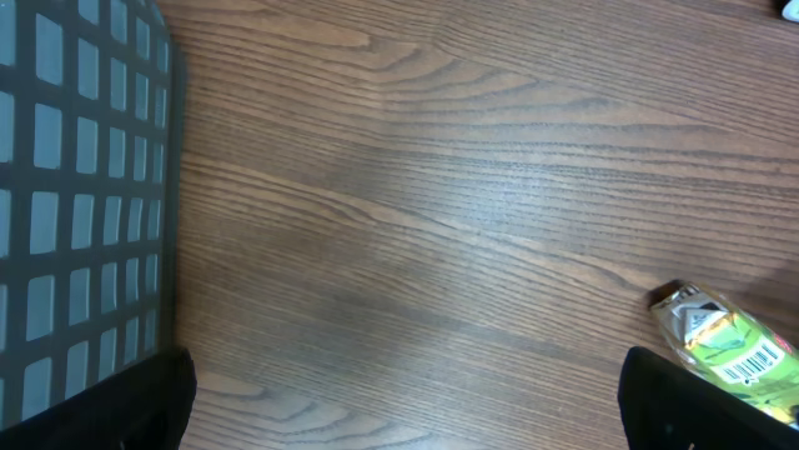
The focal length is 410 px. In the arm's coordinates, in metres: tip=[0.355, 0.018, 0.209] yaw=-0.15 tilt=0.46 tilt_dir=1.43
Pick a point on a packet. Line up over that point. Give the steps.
Packet: at (730, 350)
Going straight down, the gripper lands at: (401, 270)
Gap right in the picture ≈ 0.214 m
Gap up in the picture ≈ -0.044 m
Picture right, in the arm's axes = (cos(yaw), sin(yaw)) = (cos(-0.15), sin(-0.15)) = (0.989, -0.149)
Picture up, in the arm's axes = (-sin(yaw), cos(yaw)) = (0.149, 0.989)
Move = gap right * picture right + gap up * picture up = 0.214 * (0.989, -0.149) + (-0.044) * (0.149, 0.989) = (0.205, -0.075) m
Goal = tip + move = (0.355, 0.018) + (0.205, -0.075) = (0.560, -0.057) m
Length of the move = sqrt(0.205^2 + (-0.075)^2) = 0.218 m
Lined up before the move (within 0.02 m)? 0.218 >= 0.02, so no
